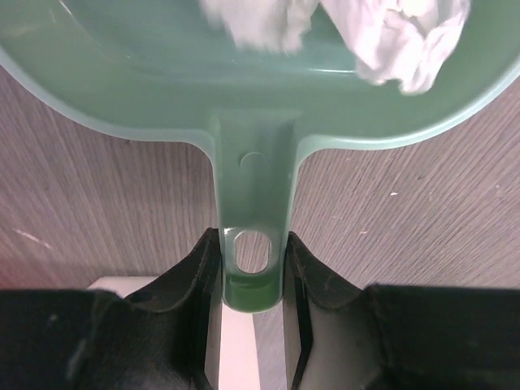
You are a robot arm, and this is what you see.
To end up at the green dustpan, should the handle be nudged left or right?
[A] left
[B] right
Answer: [A] left
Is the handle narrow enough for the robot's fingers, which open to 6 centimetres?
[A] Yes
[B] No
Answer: [A] Yes
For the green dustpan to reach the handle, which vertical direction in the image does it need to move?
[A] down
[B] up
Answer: [A] down
